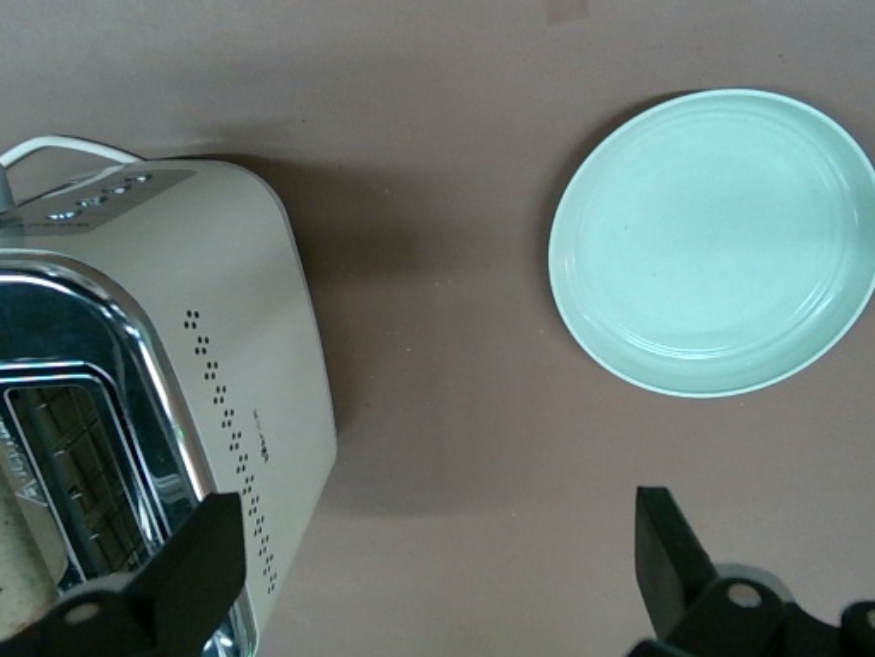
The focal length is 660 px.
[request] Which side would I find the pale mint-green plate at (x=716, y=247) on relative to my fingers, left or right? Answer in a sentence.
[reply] Horizontally, the pale mint-green plate at (x=716, y=247) is offset from the gripper to the right.
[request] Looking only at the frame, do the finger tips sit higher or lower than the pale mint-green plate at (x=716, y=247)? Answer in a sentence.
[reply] In the frame, the finger tips appear lower than the pale mint-green plate at (x=716, y=247).
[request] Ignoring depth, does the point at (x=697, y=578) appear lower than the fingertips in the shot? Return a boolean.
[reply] True.
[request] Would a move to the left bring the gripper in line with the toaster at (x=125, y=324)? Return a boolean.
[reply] True
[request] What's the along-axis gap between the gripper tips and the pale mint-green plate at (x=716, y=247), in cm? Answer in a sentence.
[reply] Looking down the gripper's axis, the fingertips are behind the pale mint-green plate at (x=716, y=247) by 25.4 cm.
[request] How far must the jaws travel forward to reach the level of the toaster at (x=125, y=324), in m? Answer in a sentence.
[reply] Looking down the gripper's axis, the fingertips are behind the toaster at (x=125, y=324) by 0.096 m.
